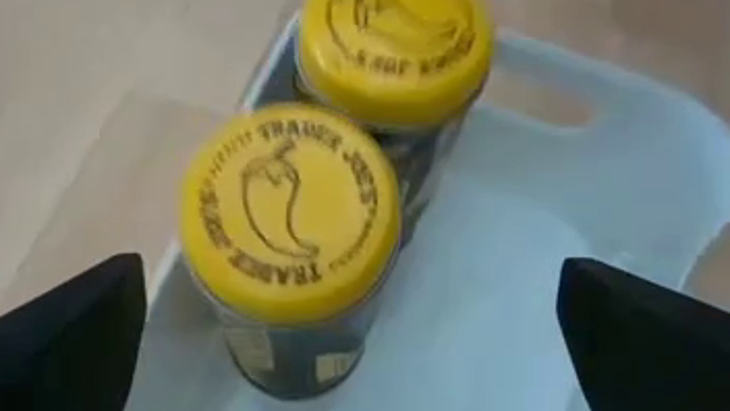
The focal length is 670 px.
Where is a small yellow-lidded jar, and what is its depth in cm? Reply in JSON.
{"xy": [291, 187], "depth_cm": 14.5}
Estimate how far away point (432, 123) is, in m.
0.164
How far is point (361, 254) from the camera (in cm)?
13.9
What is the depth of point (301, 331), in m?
0.143
